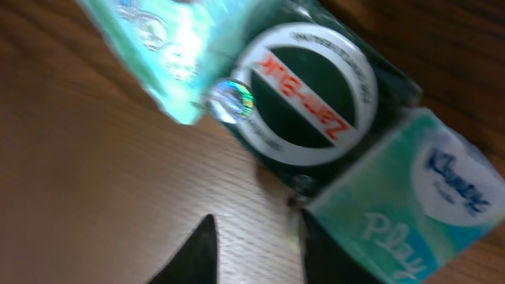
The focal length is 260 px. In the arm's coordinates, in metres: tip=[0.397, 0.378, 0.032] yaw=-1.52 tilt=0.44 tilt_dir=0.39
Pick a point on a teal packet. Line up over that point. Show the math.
Teal packet: at (413, 205)
Going straight down, the gripper lands at: (261, 207)
Error right in the picture ≈ 0.058 m
Error up in the picture ≈ 0.012 m
Picture right, in the arm's axes = (cos(yaw), sin(yaw)) = (cos(-1.52), sin(-1.52)) = (0.051, -0.999)
Picture up, in the arm's axes = (-sin(yaw), cos(yaw)) = (0.999, 0.051)
Move = error right × picture right + error up × picture up = 0.058 × (0.051, -0.999) + 0.012 × (0.999, 0.051) = (0.015, -0.057) m
New position = tip + move = (0.397, 0.378) + (0.015, -0.057) = (0.412, 0.321) m
Length of the move = √(0.015² + (-0.057)²) = 0.059 m
Lined up already (within 0.02 m)? 0.059 ≥ 0.02, so no
